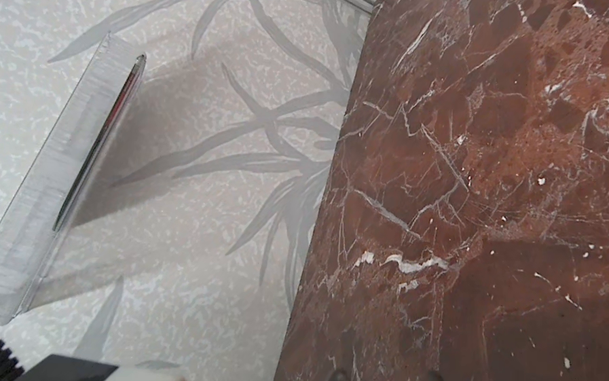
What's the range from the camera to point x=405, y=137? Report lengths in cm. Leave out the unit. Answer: 54.7
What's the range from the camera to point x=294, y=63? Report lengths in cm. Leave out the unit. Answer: 85.2
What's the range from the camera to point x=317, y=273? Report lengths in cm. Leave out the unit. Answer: 68.9
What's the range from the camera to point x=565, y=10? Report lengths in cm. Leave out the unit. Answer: 33.3
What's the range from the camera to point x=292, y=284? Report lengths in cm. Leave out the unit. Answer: 81.3
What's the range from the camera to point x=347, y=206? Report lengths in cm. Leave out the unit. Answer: 65.8
